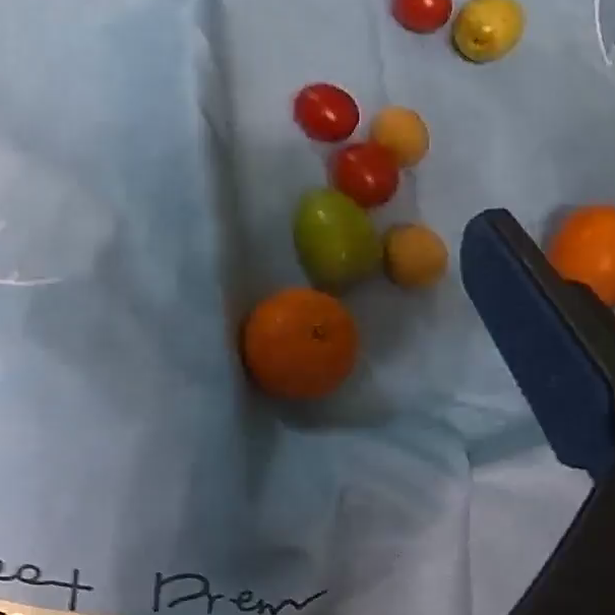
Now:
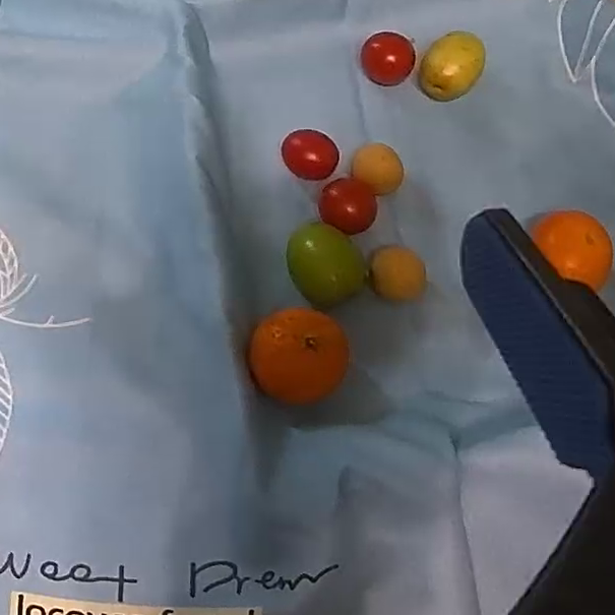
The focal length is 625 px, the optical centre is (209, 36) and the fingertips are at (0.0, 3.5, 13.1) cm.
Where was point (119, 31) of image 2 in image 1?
out of view
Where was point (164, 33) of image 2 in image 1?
out of view
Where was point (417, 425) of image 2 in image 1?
[427, 433]
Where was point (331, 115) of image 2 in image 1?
[351, 70]
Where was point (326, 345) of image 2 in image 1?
[334, 334]
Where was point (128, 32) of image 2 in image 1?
out of view
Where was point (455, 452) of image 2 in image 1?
[469, 469]
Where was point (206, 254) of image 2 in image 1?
[201, 214]
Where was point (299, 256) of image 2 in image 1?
[307, 227]
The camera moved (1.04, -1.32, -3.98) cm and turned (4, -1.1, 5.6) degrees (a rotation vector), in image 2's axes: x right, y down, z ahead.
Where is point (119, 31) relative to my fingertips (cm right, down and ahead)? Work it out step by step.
In image 1: out of view, so can't triangulate
Estimated depth: about 37.3 cm
Right of the camera = (x - centre x) * depth / focal length = (119 - 209) * 37.3 / 625 = -5.4 cm
Down from the camera = (y - centre y) * depth / focal length = (31 - 36) * 37.3 / 625 = -0.3 cm
Offset = (right, down, depth) - fingertips = (-5.4, -0.3, 37.3) - (0.0, 3.5, 13.1) = (-5.4, -3.8, 24.2) cm
Would the fingertips close on that exact spot? no
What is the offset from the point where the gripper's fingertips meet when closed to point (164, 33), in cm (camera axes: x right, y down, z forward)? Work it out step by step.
In image 1: out of view, so can't triangulate
Estimated depth: about 35.9 cm
Right of the camera = (x - centre x) * depth / focal length = (164 - 209) * 35.9 / 625 = -2.6 cm
Down from the camera = (y - centre y) * depth / focal length = (33 - 36) * 35.9 / 625 = -0.2 cm
Offset = (right, down, depth) - fingertips = (-2.6, -0.2, 35.9) - (0.0, 3.5, 13.1) = (-2.6, -3.7, 22.8) cm
Would the fingertips close on that exact spot? no
